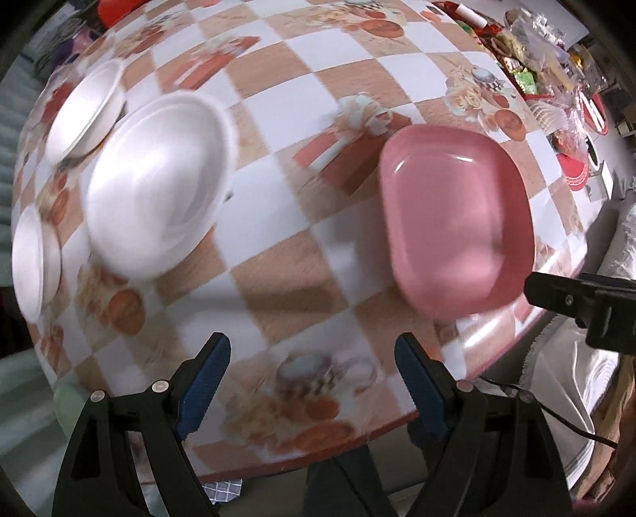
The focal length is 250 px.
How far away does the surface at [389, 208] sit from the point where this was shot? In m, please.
0.155 m
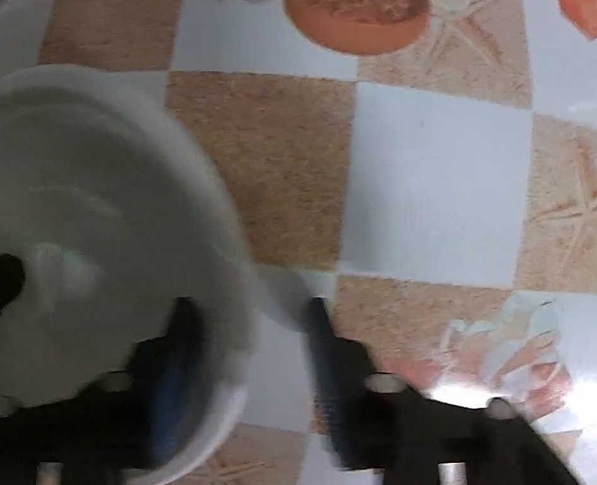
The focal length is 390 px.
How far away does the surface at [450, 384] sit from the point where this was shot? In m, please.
0.138 m
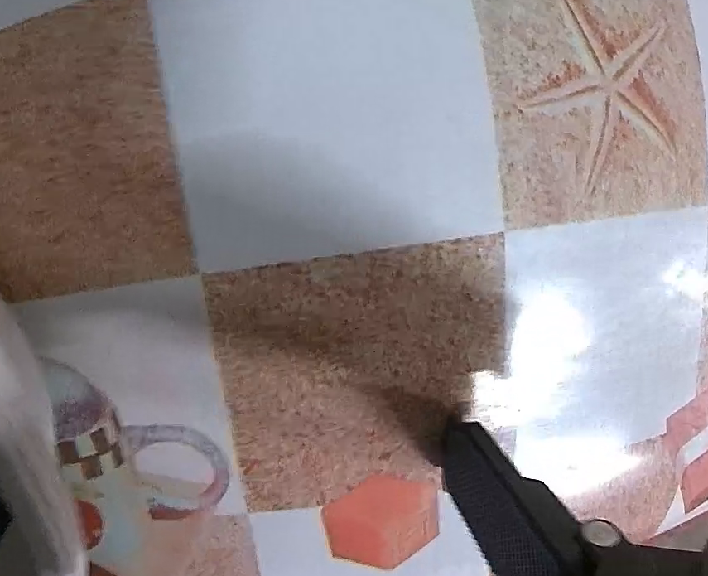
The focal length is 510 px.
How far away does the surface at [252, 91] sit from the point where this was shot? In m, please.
0.090 m
